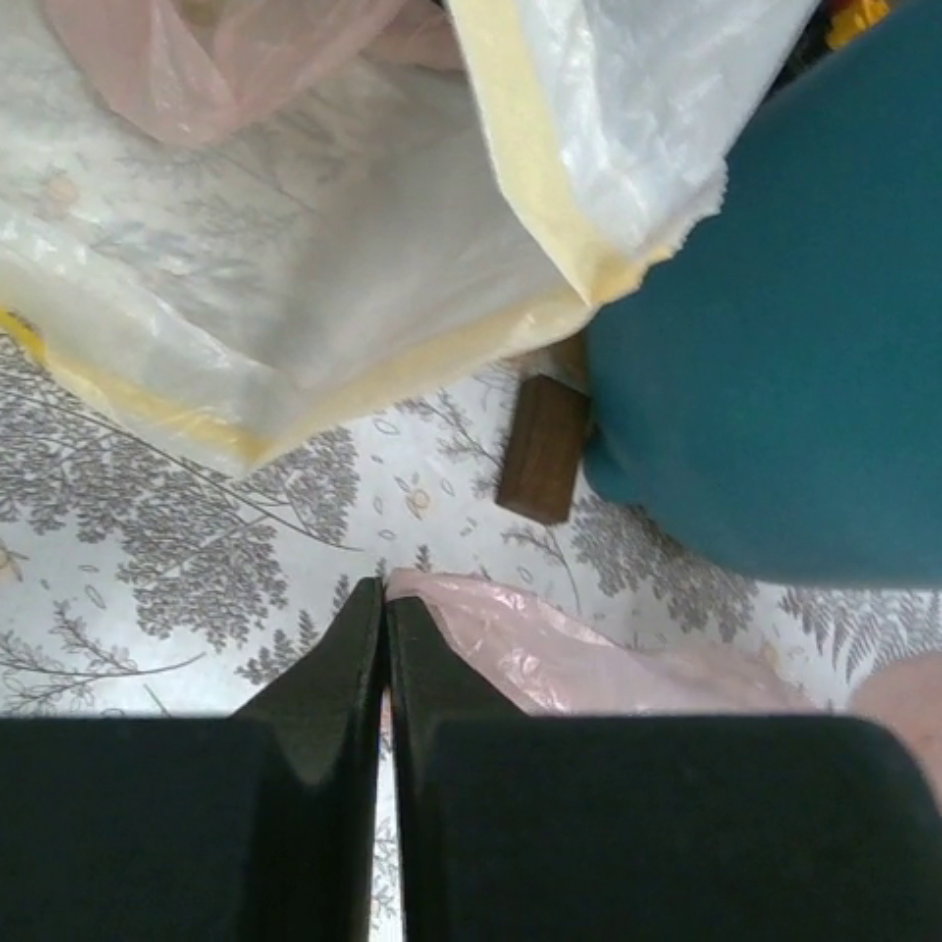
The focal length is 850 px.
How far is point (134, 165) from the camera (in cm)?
30.9
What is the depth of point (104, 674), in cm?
27.8
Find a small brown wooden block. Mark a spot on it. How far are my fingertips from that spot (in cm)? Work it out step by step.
Where the fingertips would meet: at (388, 587), depth ≈ 14.9 cm
Small brown wooden block: at (550, 417), depth ≈ 36.5 cm
Forward = object depth − fingertip depth = 36.5 − 14.9 = 21.6 cm
Right of the fingertips ≈ 6.7 cm
Down from the fingertips ≈ -4.6 cm
Straight-line distance = √(forward² + right² + down²) = √(21.6² + 6.7² + (-4.6)²) = 23.1 cm
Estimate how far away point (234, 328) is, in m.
0.315
